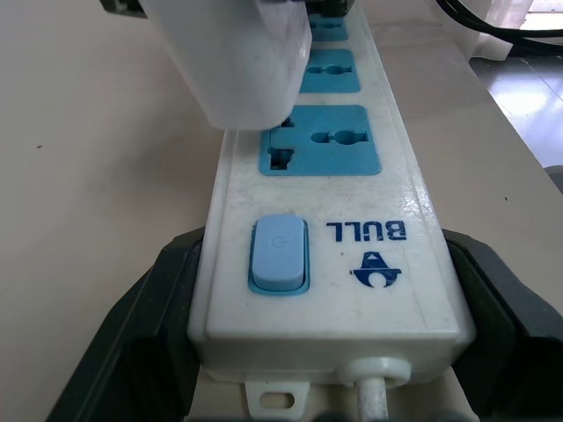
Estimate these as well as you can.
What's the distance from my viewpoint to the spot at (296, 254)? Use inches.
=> 2.8
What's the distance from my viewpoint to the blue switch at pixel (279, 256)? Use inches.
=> 2.8
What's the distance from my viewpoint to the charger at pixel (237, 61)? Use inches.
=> 2.7
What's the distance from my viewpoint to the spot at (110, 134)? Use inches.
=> 5.8
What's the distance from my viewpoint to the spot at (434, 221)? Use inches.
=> 3.2
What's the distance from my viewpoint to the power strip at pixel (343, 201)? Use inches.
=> 3.3
